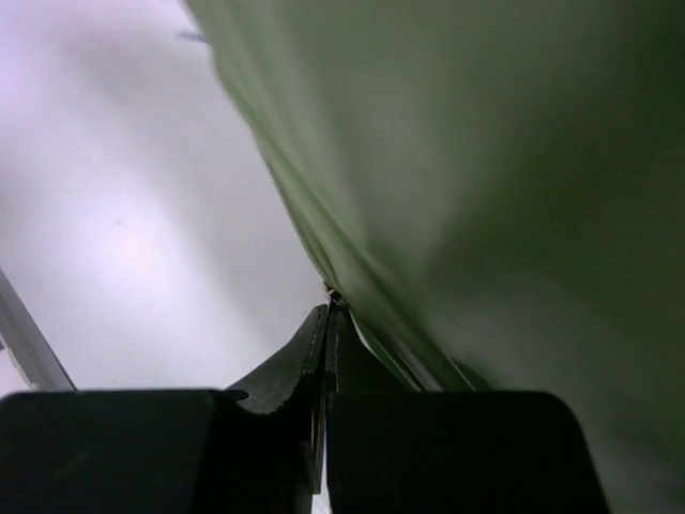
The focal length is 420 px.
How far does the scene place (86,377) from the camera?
27.6 cm

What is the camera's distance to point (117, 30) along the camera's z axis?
0.373m

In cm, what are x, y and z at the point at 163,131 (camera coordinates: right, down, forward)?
(-14.1, -10.0, 32.6)

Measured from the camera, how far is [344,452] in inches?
1.21

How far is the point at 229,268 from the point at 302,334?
6.98 inches

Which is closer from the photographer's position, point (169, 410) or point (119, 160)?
point (169, 410)

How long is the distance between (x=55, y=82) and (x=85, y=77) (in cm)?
3.1

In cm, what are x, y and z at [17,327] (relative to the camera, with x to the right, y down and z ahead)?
(-23.4, 4.8, 29.9)

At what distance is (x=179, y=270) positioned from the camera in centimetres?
28.6

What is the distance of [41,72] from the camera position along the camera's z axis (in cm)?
37.8

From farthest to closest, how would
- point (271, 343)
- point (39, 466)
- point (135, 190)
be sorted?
1. point (135, 190)
2. point (271, 343)
3. point (39, 466)

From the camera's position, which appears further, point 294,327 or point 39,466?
point 294,327

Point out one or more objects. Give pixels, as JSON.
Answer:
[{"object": "shell", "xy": [482, 161]}]

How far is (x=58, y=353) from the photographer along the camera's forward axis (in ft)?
0.938

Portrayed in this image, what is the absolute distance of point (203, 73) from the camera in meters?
0.335

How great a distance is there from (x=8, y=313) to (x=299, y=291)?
22.1cm

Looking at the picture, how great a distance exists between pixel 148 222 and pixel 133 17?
20.8cm

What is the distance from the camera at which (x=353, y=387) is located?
0.079m
